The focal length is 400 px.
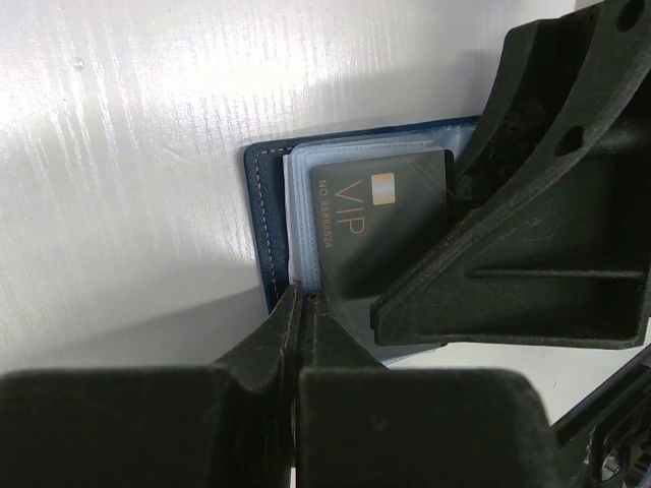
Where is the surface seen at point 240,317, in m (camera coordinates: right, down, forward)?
(-0.032, 0.025, 0.144)

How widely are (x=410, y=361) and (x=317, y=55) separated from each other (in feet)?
0.468

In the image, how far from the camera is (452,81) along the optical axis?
177 millimetres

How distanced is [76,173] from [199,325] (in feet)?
0.198

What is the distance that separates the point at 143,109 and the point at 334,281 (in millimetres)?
81

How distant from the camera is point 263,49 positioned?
130mm

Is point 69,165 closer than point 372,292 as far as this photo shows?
Yes

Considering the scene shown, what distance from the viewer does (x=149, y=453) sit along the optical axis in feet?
0.097

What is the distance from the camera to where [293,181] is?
0.435 ft

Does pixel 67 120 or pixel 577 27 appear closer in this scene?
pixel 67 120

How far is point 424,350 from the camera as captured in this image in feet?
0.594

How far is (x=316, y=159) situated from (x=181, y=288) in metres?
0.062

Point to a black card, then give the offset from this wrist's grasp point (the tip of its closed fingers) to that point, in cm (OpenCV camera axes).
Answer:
[392, 229], offset (2.9, -2.6, -0.6)

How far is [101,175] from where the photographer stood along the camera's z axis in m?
0.113

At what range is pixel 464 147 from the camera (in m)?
0.162

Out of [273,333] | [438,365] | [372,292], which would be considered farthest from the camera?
[438,365]

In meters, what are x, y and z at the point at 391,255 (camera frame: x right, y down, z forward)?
(0.023, 0.002, 0.146)

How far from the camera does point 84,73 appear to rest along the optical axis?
0.349 ft
